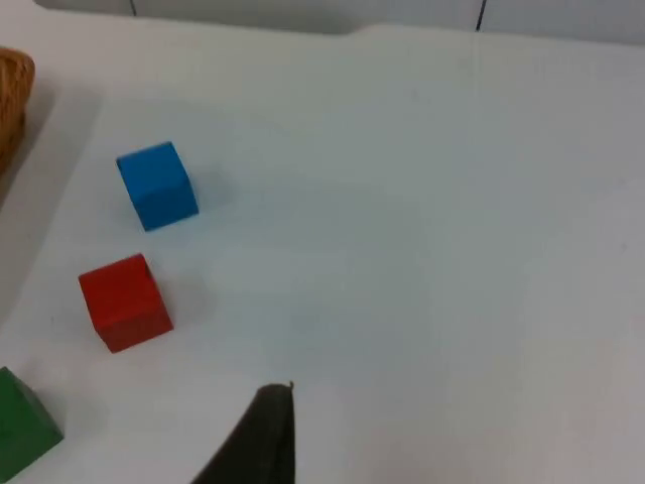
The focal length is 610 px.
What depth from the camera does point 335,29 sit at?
724mm

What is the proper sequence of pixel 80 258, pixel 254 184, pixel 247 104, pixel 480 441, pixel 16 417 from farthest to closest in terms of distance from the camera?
pixel 247 104 → pixel 254 184 → pixel 80 258 → pixel 480 441 → pixel 16 417

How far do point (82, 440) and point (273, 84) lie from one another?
391mm

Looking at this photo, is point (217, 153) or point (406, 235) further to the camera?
point (217, 153)

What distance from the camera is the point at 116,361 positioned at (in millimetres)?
478

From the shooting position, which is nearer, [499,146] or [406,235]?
[406,235]

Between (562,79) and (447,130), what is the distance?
0.148m

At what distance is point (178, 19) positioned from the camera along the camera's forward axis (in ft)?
2.409

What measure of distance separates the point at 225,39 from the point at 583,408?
0.514m

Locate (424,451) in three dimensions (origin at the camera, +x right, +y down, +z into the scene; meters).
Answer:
(0.074, 0.138, 0.443)

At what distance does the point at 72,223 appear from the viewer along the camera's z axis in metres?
0.547

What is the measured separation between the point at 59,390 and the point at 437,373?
286 mm

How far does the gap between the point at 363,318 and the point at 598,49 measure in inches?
16.73

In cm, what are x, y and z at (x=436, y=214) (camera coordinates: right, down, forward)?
(10.4, -4.1, 55.6)

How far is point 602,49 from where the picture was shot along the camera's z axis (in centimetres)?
67.8

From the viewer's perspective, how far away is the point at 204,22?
28.75 inches

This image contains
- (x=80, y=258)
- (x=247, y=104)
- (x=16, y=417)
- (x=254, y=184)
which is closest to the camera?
(x=16, y=417)

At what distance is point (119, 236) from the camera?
1.770 feet

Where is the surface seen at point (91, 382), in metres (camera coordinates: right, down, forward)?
(-0.174, 0.093, 0.469)

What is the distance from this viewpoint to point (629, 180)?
579mm

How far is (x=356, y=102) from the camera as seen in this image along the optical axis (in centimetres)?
63.2

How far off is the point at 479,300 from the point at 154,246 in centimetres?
28.0
